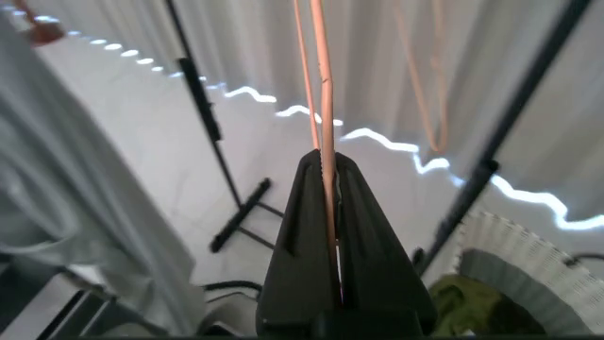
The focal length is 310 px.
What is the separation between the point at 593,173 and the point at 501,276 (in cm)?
57.4

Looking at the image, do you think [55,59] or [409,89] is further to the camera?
[55,59]

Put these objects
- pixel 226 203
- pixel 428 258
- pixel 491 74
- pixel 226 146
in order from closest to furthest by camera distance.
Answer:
pixel 428 258 < pixel 491 74 < pixel 226 203 < pixel 226 146

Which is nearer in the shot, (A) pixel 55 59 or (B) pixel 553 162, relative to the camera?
(B) pixel 553 162

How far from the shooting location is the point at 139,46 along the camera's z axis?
82.15 inches

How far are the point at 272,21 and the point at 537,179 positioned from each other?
1.308 metres

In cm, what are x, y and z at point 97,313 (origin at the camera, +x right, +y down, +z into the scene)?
(-28.8, 20.4, 42.7)

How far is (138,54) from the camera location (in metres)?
2.168

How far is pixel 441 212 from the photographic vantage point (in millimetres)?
1277

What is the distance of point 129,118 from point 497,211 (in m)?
1.993

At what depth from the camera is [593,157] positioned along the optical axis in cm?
102.7

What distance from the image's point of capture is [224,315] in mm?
1072

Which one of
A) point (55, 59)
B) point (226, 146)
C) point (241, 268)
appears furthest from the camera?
point (55, 59)

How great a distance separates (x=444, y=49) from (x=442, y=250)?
722mm

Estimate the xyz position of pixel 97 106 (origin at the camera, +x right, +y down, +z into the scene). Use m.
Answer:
(-1.283, -0.409, 1.911)

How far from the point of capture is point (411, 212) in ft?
4.237

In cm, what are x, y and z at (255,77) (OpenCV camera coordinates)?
(-25.5, -53.7, 176.3)

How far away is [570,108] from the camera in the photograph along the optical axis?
3.154ft

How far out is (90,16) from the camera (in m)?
2.135

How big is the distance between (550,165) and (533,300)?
1.909 feet

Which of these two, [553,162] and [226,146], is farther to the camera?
[226,146]

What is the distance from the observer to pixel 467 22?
3.119 feet

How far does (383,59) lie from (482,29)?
14.89 inches
